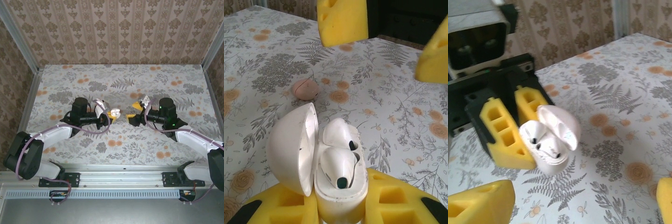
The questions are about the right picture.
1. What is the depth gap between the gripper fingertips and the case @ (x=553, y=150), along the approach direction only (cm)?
Roughly 4.3 centimetres
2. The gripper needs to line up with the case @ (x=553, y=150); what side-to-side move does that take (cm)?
2.2 centimetres to the left
